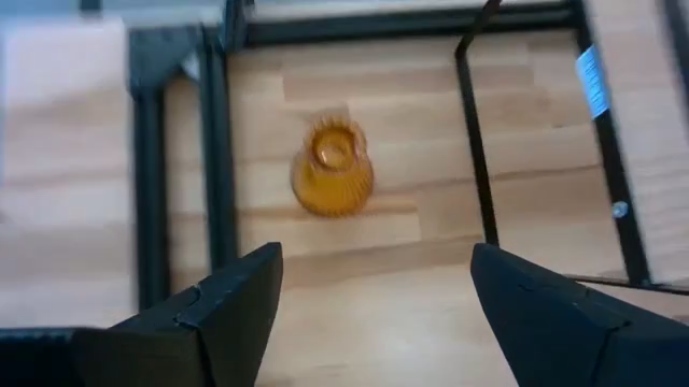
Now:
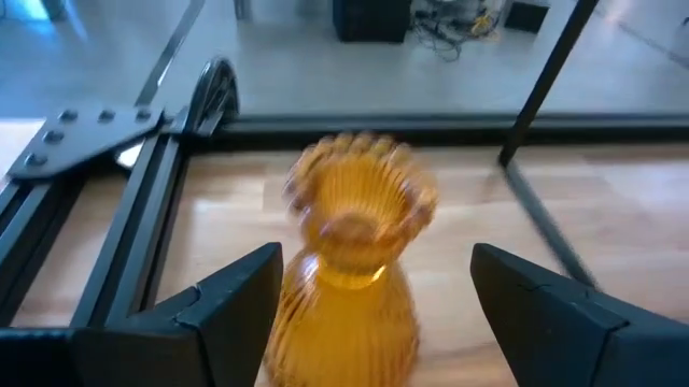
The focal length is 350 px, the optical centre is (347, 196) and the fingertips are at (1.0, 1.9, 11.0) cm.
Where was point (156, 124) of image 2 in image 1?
[202, 39]
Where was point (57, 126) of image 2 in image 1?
[138, 48]
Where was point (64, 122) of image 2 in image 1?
[140, 44]
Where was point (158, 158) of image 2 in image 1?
[211, 67]
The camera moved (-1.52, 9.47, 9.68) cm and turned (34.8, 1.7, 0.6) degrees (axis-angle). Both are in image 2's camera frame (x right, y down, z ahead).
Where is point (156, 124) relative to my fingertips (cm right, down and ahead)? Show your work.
In image 1: (202, 39)
Lens distortion: small
Without the rotation = (202, 39) rotated by (-34.8, -1.7, -0.6) degrees = (200, 263)
Disparity in y = 263 − 124 = 139 px
Pixels from centre = 263 − 196 = 67 px
Depth = (focal length × move down − pixels from centre × move ahead) ÷ disparity = (350 × 9.47 − 67 × 9.68) ÷ 139 = (3314.5 − 648.56) ÷ 139 = 2665.94 ÷ 139 = 19.2 cm
Right of the camera = (x − centre x) × depth ÷ focal length = (156 − 347) × 19.2 ÷ 350 = -10.5 cm
Down from the camera = (y − centre y) × depth ÷ focal length = (124 − 196) × 19.2 ÷ 350 = -3.9 cm
From the fingertips = (right, down, depth) − fingertips = (-10.5, -3.9, 19.2) − (1.0, 1.9, 11.0) = (-11.5, -5.8, 8.2) cm
Is that point where the fingertips would close? no
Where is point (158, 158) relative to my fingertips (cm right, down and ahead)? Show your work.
In image 1: (211, 67)
Lens distortion: small
Without the rotation = (211, 67) rotated by (-34.8, -1.7, -0.6) degrees = (203, 288)
Disparity in y = 288 − 158 = 130 px
Pixels from centre = 288 − 196 = 92 px
Depth = (focal length × move down − pixels from centre × move ahead) ÷ disparity = (350 × 9.47 − 92 × 9.68) ÷ 130 = (3314.5 − 890.56) ÷ 130 = 2423.94 ÷ 130 = 18.6 cm
Right of the camera = (x − centre x) × depth ÷ focal length = (158 − 347) × 18.6 ÷ 350 = -10.0 cm
Down from the camera = (y − centre y) × depth ÷ focal length = (158 − 196) × 18.6 ÷ 350 = -2.0 cm
From the fingertips = (right, down, depth) − fingertips = (-10.0, -2.0, 18.6) − (1.0, 1.9, 11.0) = (-11.0, -3.9, 7.6) cm
Is that point where the fingertips would close? no
